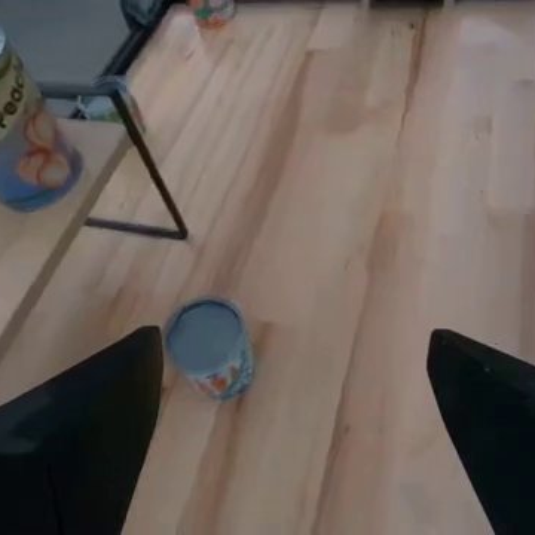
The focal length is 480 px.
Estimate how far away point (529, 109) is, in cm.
50.6
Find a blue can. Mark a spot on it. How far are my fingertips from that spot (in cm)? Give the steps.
Where the fingertips would meet: pixel (304, 356), depth: about 11.0 cm
Blue can: pixel (208, 348), depth: about 35.9 cm
Ahead = object depth - fingertip depth = 35.9 - 11.0 = 24.9 cm
Right of the fingertips: about -4.8 cm
Down from the fingertips: about 3.8 cm
Total distance = sqrt(ahead^2 + right^2 + down^2) = sqrt(24.9^2 + (-4.8)^2 + 3.8^2) = 25.6 cm
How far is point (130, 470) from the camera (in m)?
0.088
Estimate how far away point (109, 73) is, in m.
0.654
